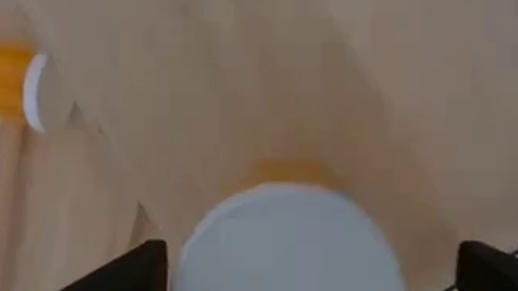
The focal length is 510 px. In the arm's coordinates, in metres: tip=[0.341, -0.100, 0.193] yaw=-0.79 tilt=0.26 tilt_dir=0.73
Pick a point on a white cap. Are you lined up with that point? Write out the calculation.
White cap: pixel (289, 290)
Where the gripper would land: (320, 267)
Gap right in the picture ≈ -0.006 m
Gap up in the picture ≈ -0.001 m
Picture right, in the arm's axes = (cos(yaw), sin(yaw)) = (cos(-0.79), sin(-0.79)) = (0.704, -0.710)
Picture up, in the arm's axes = (-sin(yaw), cos(yaw)) = (0.710, 0.704)
Move = gap right × picture right + gap up × picture up = -0.006 × (0.704, -0.710) + (-0.001) × (0.710, 0.704) = (-0.005, 0.004) m
Goal = tip + move = (0.341, -0.100) + (-0.005, 0.004) = (0.336, -0.096) m
Length of the move = √((-0.005)² + 0.004²) = 0.006 m
Lined up (within 0.02 m)? 0.006 < 0.02, so yes
